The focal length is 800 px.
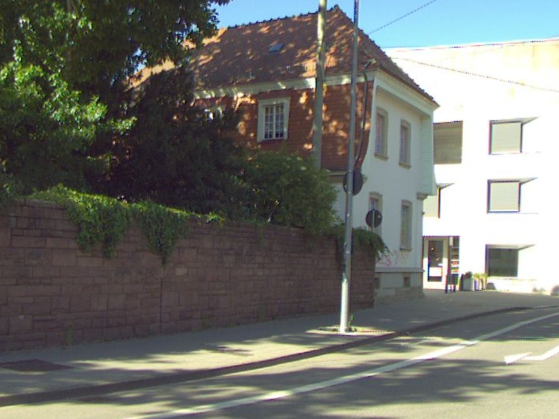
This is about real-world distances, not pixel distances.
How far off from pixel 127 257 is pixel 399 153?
64.9 ft

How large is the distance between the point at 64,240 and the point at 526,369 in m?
7.58

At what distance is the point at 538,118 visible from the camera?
4931 centimetres

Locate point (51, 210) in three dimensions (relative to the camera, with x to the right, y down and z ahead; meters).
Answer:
(-3.77, -0.01, 12.97)

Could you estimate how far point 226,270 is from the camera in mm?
18294

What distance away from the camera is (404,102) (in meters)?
33.5

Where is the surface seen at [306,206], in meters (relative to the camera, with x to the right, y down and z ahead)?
(0.66, -0.06, 21.96)

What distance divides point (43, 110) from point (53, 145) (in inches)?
32.3

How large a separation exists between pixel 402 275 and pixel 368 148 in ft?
21.9

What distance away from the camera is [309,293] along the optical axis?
2273cm

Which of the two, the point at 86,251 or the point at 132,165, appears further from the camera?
the point at 132,165

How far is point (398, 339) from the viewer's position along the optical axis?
1804cm

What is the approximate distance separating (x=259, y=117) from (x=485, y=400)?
21.3 metres

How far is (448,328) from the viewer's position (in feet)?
71.1

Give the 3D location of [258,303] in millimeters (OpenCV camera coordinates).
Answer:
(-531, 2217, 19827)

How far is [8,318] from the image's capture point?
12145 millimetres

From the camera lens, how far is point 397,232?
1293 inches

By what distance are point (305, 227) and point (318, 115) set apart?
5.40 m

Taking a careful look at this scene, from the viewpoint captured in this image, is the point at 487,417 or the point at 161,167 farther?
the point at 161,167

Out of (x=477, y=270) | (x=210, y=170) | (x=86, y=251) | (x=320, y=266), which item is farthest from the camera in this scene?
(x=477, y=270)

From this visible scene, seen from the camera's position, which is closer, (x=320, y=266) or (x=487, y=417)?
(x=487, y=417)

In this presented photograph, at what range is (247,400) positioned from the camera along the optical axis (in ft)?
31.6

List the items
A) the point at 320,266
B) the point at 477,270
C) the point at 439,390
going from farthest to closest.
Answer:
the point at 477,270, the point at 320,266, the point at 439,390
